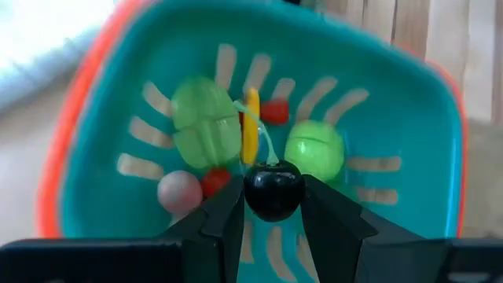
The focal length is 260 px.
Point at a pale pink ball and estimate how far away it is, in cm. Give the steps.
Location: (178, 187)
Edge pixels: (161, 204), (198, 180)
Size in the image = sqrt((198 - 161)**2 + (204 - 180)**2) = 44 px
True size ~ 3.3 cm
Distance = focal length * true size / size in the image = 260 * 3.3 / 44 = 19.5 cm
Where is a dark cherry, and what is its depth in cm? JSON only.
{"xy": [275, 185], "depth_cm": 9.8}
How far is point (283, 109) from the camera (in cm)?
22.2
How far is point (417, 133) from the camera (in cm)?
18.3
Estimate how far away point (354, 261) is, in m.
0.06
